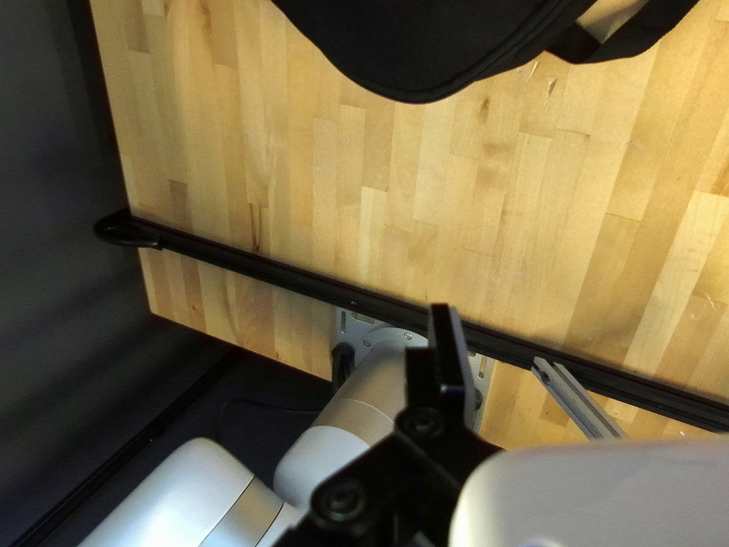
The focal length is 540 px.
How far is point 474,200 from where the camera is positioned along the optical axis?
48.2 cm

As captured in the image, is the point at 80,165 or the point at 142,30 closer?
the point at 142,30

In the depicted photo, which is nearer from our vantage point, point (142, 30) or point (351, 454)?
point (351, 454)

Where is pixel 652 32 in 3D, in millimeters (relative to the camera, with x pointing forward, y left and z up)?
(361, -198, 166)

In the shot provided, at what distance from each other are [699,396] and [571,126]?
0.270m

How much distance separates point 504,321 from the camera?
52.5cm

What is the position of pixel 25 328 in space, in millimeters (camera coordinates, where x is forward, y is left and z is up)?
(764, 467, -77)

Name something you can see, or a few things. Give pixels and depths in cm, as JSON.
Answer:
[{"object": "metal bar", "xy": [573, 397], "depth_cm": 45.1}]

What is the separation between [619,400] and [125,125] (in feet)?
2.014

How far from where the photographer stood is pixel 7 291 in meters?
0.732

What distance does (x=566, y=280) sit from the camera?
0.475 m

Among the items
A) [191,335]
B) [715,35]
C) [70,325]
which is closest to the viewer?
[715,35]

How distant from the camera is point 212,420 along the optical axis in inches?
41.94

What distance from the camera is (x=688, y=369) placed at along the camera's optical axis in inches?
18.04

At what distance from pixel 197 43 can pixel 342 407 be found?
1.258 feet

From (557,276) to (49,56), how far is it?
26.90 inches

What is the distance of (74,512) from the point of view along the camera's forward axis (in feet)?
2.853

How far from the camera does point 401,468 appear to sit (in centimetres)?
10.1
